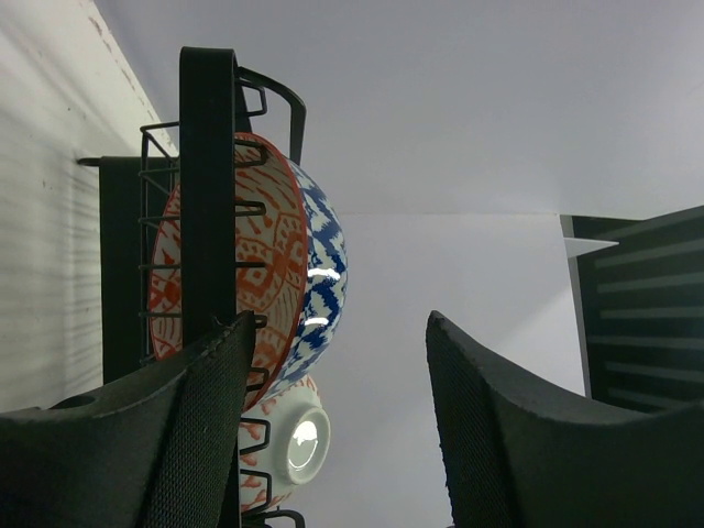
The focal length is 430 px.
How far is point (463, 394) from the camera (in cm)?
9.3
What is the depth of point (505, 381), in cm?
8.5
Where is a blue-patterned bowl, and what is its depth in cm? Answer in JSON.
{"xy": [326, 288], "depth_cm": 15.2}
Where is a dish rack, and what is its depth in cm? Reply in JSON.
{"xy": [125, 242], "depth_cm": 29.2}
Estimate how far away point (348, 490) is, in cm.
101.6
